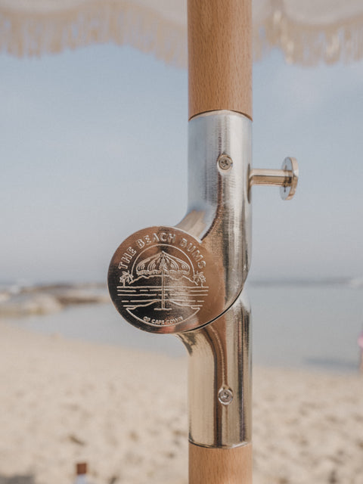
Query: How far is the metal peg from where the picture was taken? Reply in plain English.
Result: 33 cm from the camera.
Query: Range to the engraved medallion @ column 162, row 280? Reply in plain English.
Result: The camera is 29 cm from the engraved medallion @ column 162, row 280.
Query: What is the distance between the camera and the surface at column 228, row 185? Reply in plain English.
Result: 31 cm or so.
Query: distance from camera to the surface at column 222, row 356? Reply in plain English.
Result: I'd estimate 31 cm.
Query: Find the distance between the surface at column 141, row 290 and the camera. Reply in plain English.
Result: Roughly 29 cm.
